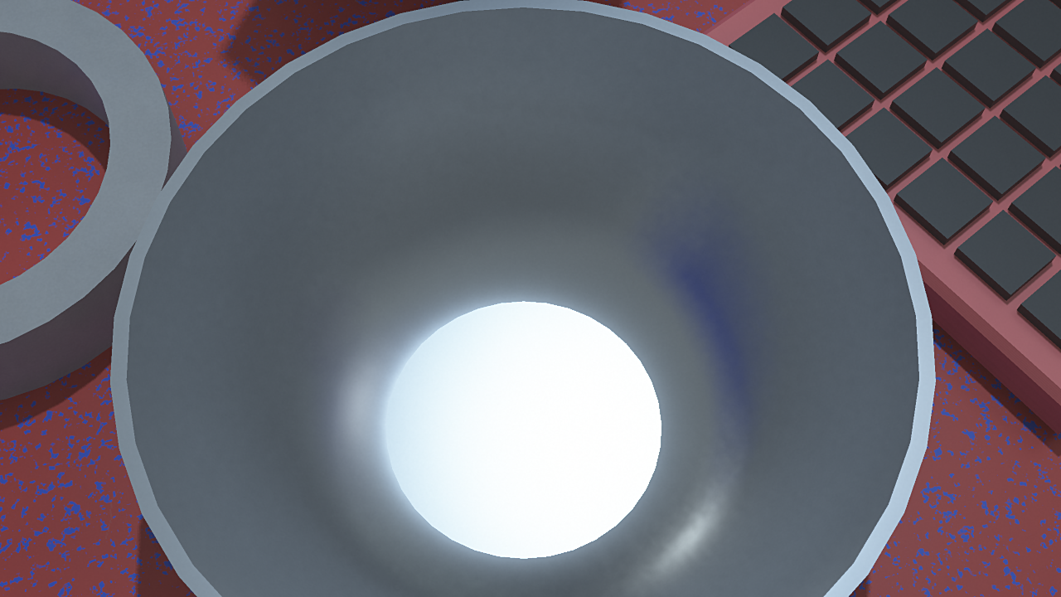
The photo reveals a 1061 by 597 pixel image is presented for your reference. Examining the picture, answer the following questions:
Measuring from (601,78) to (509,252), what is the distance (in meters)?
0.05

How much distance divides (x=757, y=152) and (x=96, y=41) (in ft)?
0.53

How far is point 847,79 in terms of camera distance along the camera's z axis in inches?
12.88

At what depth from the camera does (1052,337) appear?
0.973 feet

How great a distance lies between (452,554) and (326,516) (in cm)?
2.8

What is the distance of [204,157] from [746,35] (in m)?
0.14

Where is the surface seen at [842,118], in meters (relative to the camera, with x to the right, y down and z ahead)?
(0.076, -0.044, 0.322)

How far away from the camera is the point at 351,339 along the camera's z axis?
0.30 meters

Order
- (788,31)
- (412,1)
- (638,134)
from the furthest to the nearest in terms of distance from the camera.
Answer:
(412,1) → (788,31) → (638,134)

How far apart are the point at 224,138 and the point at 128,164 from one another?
47 mm

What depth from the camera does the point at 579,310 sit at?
1.023 feet

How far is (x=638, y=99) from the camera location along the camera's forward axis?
29.7cm

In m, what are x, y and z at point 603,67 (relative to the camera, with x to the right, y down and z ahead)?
(0.016, -0.051, 0.294)

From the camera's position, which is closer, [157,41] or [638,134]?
[638,134]

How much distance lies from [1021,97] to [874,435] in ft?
0.38

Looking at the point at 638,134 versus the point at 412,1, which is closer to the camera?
the point at 638,134

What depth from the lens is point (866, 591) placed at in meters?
0.28

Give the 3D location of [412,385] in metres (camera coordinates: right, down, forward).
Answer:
(-0.027, 0.020, 0.303)

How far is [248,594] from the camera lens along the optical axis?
0.792 ft

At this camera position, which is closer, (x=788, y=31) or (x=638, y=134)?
(x=638, y=134)

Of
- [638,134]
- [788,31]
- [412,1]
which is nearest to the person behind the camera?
[638,134]

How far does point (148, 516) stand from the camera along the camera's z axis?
23.2cm

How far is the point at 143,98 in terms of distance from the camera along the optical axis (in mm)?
315
